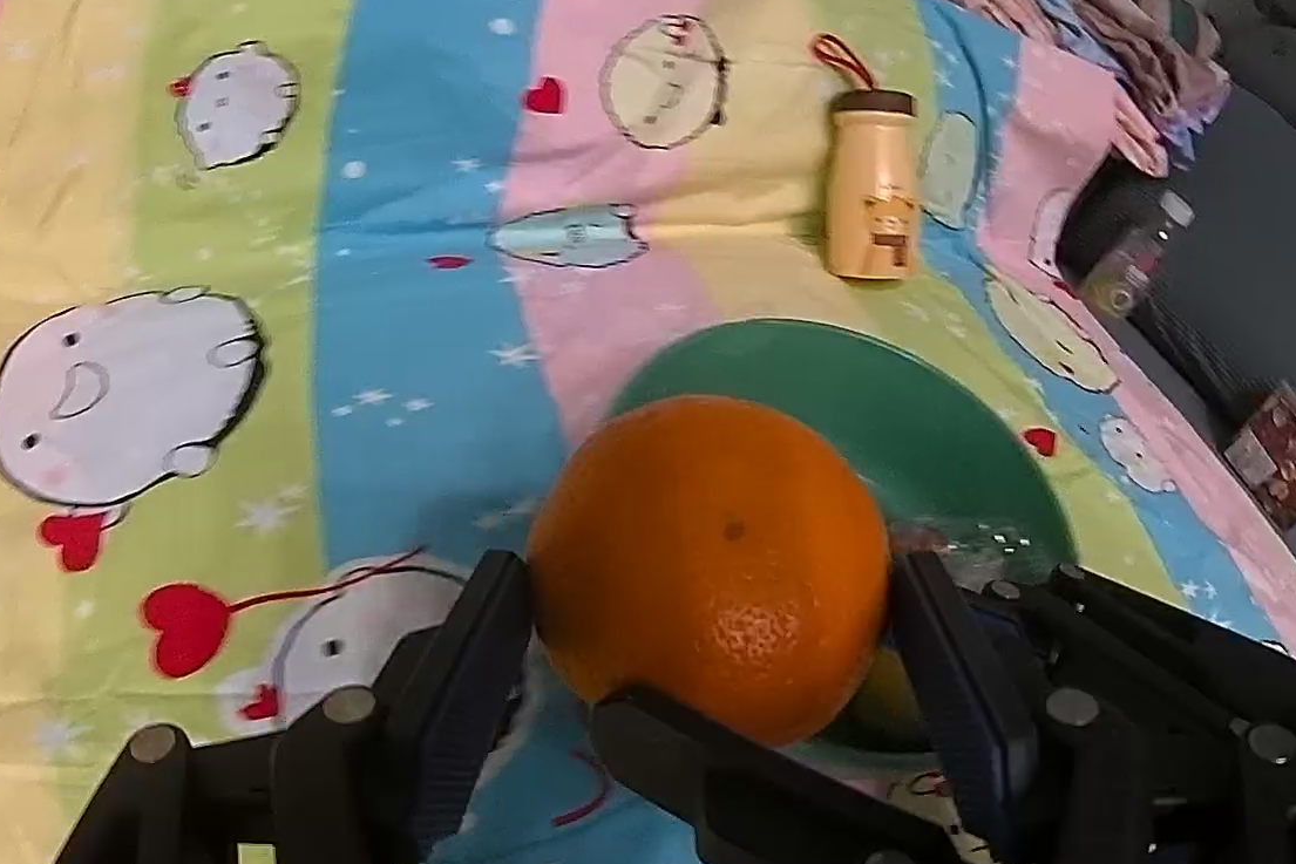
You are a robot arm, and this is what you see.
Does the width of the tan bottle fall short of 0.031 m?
no
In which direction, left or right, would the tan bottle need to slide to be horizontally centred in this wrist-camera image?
left
